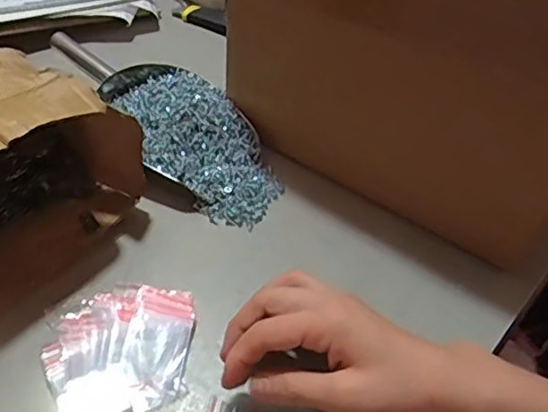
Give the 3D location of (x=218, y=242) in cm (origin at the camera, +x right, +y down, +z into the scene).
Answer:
(-5.0, 3.1, 50.3)

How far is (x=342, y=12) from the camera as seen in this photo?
443mm

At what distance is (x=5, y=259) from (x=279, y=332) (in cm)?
24.0

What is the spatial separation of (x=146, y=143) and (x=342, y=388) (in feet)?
0.954

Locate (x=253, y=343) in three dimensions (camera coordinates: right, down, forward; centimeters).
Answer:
(-1.4, 8.6, 37.5)

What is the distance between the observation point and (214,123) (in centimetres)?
56.2

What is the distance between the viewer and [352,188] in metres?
0.574

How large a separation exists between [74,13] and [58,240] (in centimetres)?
33.4

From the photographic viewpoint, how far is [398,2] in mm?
408

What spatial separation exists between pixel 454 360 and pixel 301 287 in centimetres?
10.5

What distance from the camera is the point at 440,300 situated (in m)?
0.484

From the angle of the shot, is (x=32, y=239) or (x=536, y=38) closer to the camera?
(x=536, y=38)

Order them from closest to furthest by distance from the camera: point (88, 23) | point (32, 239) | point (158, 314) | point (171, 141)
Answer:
point (158, 314), point (32, 239), point (171, 141), point (88, 23)

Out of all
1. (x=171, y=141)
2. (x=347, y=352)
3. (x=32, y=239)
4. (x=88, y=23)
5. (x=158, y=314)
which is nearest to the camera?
(x=347, y=352)

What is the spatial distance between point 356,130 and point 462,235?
0.454 feet

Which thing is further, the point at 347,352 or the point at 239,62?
the point at 239,62

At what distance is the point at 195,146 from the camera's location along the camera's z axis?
55.0cm

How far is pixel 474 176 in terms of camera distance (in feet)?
1.649

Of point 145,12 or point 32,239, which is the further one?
point 145,12

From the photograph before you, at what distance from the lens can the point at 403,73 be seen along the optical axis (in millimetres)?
457

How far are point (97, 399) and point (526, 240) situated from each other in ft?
1.230

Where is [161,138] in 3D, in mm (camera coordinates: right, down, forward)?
(-107, -64, 539)

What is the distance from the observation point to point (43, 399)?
0.392 m
